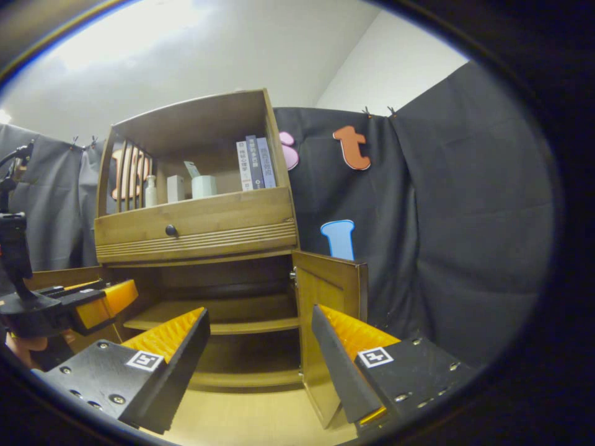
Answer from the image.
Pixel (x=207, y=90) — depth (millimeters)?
about 1259 millimeters
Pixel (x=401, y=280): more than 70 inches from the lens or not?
nope
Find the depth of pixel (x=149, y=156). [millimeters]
about 612 millimeters
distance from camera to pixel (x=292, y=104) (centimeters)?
about 182.3 centimeters
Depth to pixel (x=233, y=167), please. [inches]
about 27.3 inches
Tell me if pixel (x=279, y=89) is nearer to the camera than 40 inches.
nope
